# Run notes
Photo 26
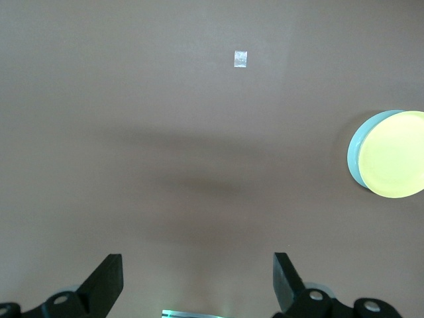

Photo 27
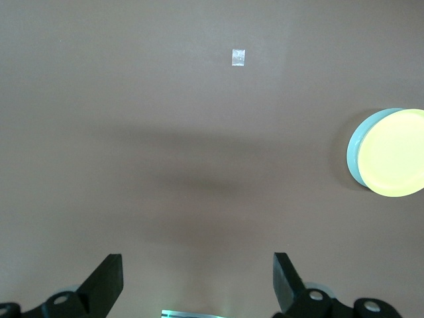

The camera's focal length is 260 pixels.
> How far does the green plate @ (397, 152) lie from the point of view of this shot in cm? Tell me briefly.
Estimated at 50.2 cm.
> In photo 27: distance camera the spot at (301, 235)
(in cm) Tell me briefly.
About 60.9 cm.
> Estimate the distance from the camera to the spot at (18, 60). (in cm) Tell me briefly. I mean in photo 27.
About 49.0 cm.
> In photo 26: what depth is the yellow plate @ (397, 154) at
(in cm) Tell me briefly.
Roughly 50.7 cm.
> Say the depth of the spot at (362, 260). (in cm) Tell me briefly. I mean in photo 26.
63.4 cm.
